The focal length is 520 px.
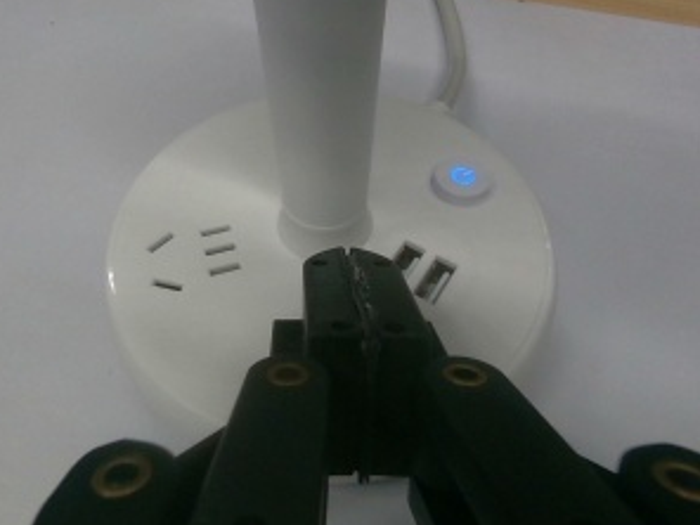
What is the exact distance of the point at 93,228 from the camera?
16.8cm

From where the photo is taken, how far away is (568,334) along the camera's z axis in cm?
15.5

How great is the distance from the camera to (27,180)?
179 mm

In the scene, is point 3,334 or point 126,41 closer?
point 3,334

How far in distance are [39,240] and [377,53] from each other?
0.460ft

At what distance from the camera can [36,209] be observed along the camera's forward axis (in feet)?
0.564

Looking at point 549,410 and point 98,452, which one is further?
point 549,410

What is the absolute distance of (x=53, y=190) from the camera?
177mm

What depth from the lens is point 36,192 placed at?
0.579 feet

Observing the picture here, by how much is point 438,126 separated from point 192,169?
7.4cm

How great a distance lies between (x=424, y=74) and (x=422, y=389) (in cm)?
17.9

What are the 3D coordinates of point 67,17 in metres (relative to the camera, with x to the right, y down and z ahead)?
(-0.142, -0.124, 0.245)

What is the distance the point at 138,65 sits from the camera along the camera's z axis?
8.76 inches

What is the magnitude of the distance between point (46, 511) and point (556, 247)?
15.9cm

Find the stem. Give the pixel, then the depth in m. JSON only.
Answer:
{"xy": [322, 105], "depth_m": 0.080}

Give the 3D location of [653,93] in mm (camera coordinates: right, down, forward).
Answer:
(121, -68, 219)

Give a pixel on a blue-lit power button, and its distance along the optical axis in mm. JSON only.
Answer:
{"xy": [457, 178], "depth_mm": 141}

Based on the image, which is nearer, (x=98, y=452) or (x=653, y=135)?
(x=98, y=452)

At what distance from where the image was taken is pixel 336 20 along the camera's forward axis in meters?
0.080
